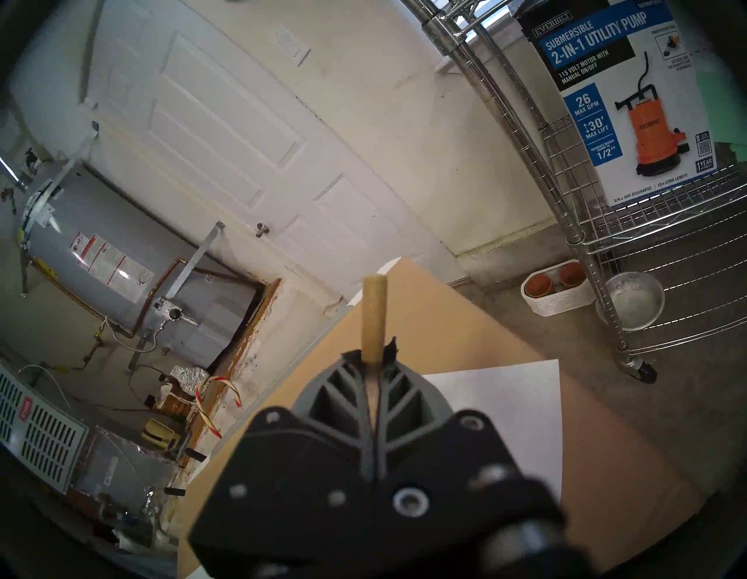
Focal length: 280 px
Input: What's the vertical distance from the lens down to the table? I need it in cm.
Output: About 20.8 centimeters
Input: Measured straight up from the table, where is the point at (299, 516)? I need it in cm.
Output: About 16.9 centimeters
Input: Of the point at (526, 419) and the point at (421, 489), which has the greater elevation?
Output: The point at (421, 489)
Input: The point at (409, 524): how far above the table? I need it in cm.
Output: About 15.6 centimeters
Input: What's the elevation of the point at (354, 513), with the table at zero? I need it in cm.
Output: About 16.2 centimeters
